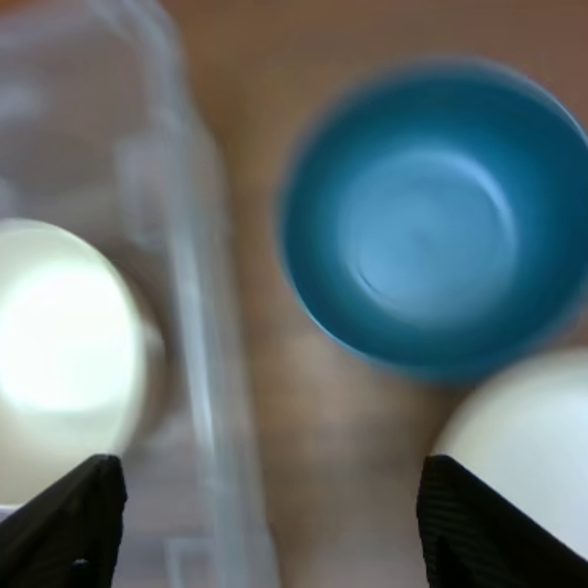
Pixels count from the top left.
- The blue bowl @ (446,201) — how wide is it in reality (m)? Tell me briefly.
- For the blue bowl @ (446,201), the width is 0.17 metres.
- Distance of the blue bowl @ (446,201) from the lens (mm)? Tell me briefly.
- From where the picture was taken, the blue bowl @ (446,201) is about 336 millimetres away.
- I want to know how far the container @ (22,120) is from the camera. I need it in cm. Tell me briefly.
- The z-distance from the camera to the container @ (22,120) is 33 centimetres.
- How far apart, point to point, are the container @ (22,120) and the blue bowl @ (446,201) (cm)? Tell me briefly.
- distance from the container @ (22,120) to the blue bowl @ (446,201) is roughly 27 centimetres
